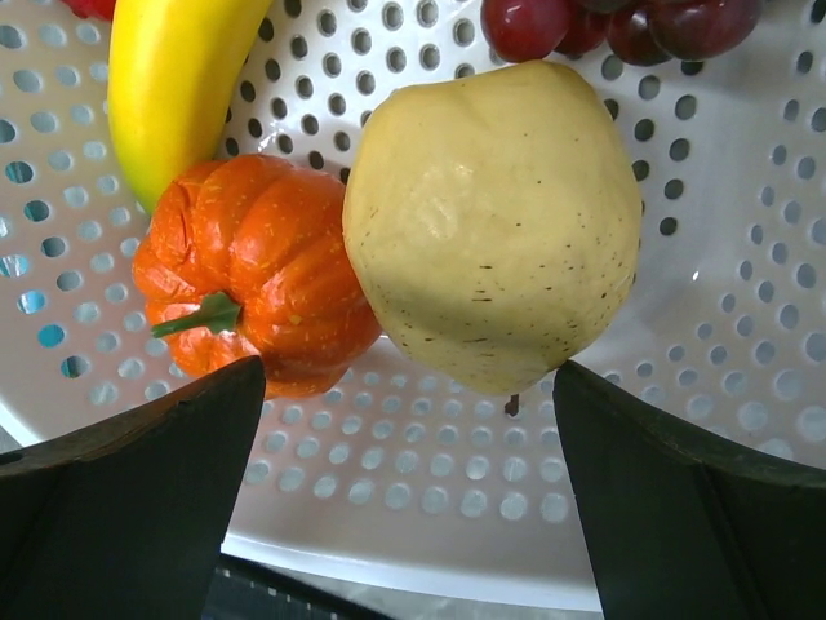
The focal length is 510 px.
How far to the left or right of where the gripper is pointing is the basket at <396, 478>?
4 millimeters to the left
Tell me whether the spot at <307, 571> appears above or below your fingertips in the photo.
below
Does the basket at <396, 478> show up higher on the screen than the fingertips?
no
